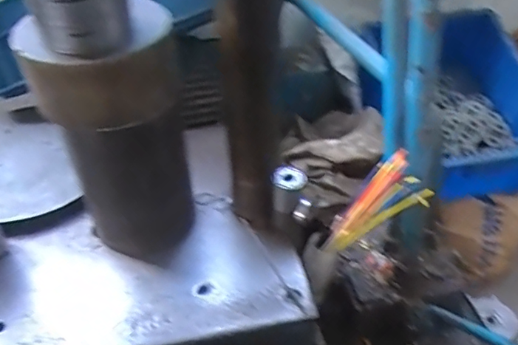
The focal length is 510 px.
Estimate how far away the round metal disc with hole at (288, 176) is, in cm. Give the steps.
Edges: (272, 178), (307, 178)
True size ≈ 4.3 cm
Size in the image = 307 - 272 = 35 px
Depth = focal length × true size / size in the image = 510 × 4.3 / 35 = 62.7 cm
